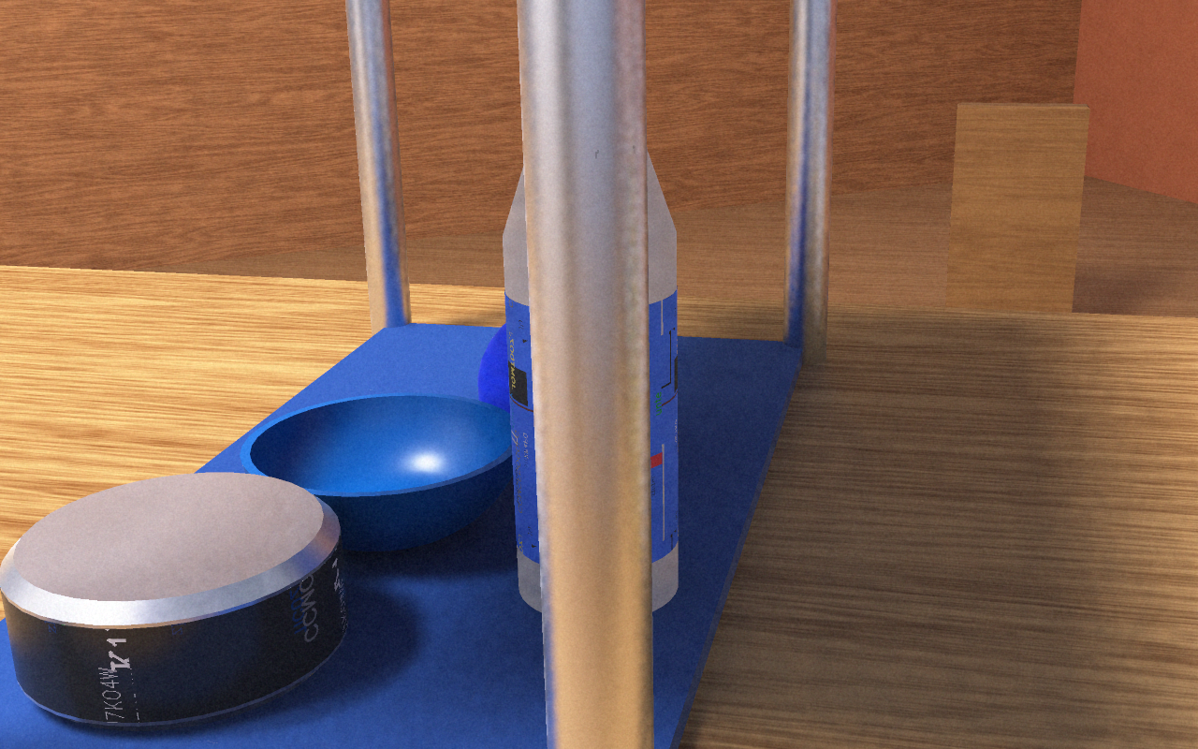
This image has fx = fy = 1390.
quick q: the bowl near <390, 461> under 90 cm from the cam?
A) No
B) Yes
B) Yes
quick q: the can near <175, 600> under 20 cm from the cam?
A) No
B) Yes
A) No
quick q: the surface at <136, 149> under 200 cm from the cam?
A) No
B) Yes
A) No
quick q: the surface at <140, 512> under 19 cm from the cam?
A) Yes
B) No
B) No
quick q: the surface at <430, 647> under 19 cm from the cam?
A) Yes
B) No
B) No
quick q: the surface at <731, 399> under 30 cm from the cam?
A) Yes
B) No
B) No
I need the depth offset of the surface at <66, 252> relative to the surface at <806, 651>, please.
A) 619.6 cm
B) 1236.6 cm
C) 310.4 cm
C) 310.4 cm
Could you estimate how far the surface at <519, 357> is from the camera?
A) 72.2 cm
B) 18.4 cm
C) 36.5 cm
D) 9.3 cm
C) 36.5 cm
